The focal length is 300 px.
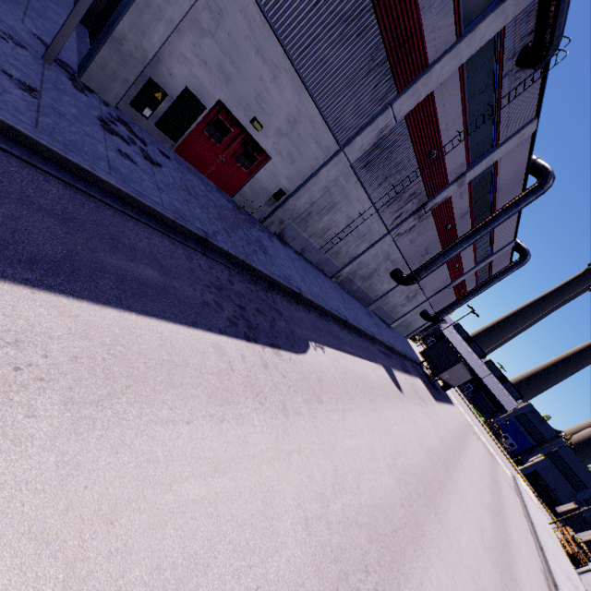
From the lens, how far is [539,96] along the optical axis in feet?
51.4

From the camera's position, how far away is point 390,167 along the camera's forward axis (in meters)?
15.2

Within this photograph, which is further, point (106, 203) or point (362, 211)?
point (362, 211)

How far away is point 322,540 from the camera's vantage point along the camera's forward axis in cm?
471

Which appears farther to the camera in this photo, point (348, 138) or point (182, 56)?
point (348, 138)

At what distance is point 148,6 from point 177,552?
435 inches

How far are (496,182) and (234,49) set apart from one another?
769 inches

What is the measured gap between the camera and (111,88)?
27.1 feet

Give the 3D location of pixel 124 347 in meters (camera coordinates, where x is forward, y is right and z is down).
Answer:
(4.05, -2.35, 0.71)

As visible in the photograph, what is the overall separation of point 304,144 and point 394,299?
2021 centimetres

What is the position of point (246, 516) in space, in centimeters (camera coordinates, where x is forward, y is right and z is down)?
(390, -65, 292)

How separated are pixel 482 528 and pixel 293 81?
19037 mm

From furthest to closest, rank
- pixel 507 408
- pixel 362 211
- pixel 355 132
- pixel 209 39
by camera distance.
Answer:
1. pixel 507 408
2. pixel 362 211
3. pixel 355 132
4. pixel 209 39

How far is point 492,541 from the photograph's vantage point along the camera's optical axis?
12.4 metres

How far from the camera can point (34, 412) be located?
2807 millimetres

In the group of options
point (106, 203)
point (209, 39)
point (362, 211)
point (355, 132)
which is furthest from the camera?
point (362, 211)

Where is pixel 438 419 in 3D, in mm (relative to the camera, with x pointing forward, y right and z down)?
(20797, 10041, 8741)

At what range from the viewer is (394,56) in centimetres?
1105

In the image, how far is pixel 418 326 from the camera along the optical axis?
39281 millimetres

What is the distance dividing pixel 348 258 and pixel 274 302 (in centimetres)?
1145

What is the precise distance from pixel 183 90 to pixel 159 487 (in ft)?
34.2

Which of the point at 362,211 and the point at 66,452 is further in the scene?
the point at 362,211

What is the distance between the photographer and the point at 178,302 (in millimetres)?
5652
